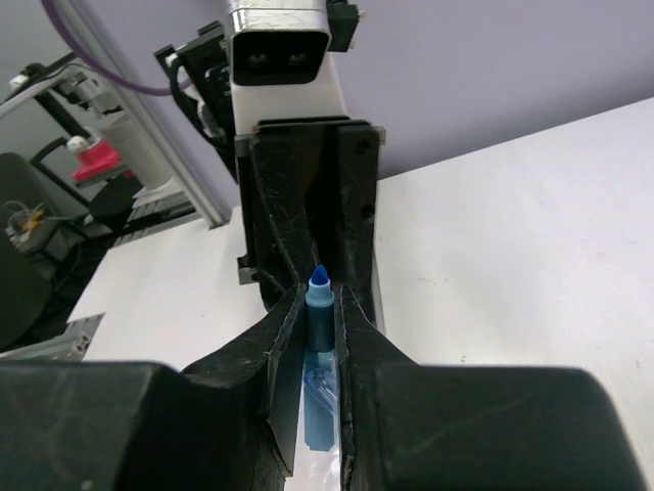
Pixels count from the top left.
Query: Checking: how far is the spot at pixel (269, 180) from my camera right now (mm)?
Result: about 186 millimetres
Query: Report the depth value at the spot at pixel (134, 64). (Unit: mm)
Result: about 626 millimetres
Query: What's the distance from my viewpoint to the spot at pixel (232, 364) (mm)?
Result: about 76 millimetres
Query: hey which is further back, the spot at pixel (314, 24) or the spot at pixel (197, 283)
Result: the spot at pixel (197, 283)
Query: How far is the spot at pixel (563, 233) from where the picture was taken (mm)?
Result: about 516 millimetres
